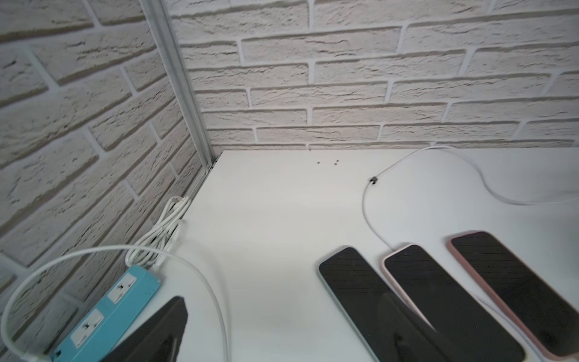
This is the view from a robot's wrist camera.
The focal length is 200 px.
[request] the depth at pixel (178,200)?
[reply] ~49.0 centimetres.
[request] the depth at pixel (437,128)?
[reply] ~48.1 centimetres.
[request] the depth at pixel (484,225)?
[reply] ~34.6 centimetres.
